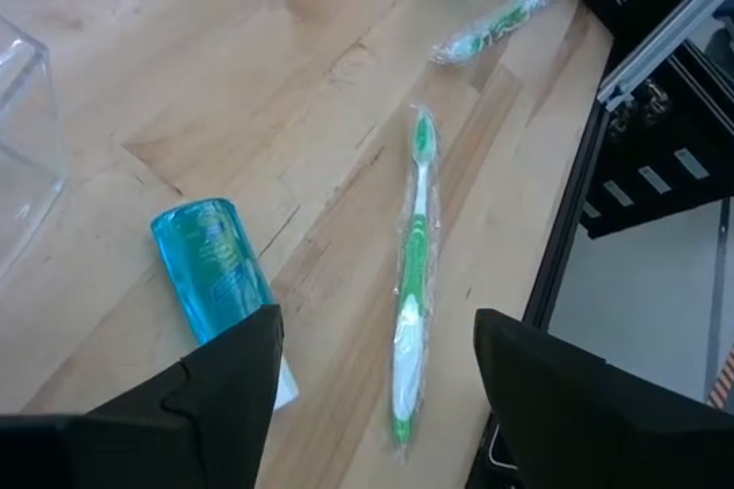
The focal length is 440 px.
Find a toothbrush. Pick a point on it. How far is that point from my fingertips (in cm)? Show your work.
Where the fingertips would meet: pixel (380, 326), depth ≈ 11.0 cm
Toothbrush: pixel (409, 338), depth ≈ 21.9 cm
Forward = object depth − fingertip depth = 21.9 − 11.0 = 10.9 cm
Right of the fingertips ≈ 2.5 cm
Down from the fingertips ≈ 2.6 cm
Distance = √(forward² + right² + down²) = √(10.9² + 2.5² + 2.6²) = 11.5 cm
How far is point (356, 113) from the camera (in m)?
0.259
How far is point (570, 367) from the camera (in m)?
0.073
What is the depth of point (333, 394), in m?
0.203
